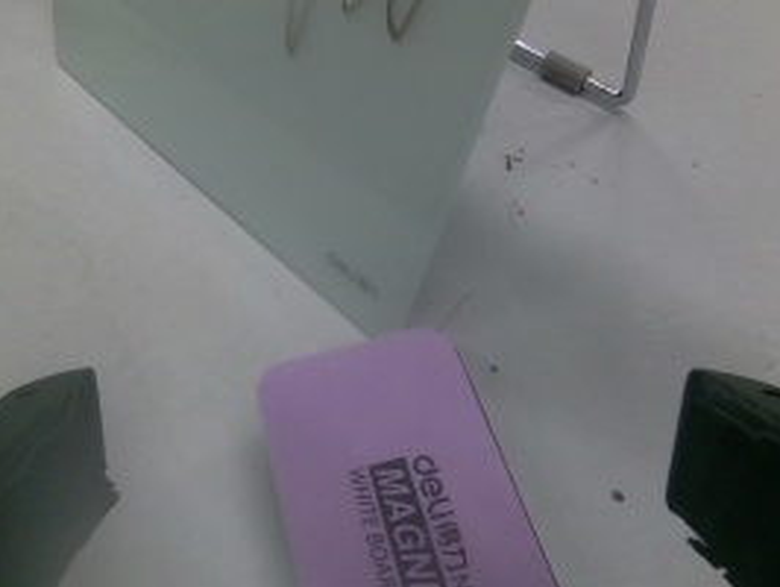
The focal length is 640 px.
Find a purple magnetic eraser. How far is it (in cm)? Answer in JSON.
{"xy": [426, 520], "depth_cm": 13.4}
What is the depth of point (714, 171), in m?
0.224
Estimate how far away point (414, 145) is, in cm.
15.7
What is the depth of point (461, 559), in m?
0.128
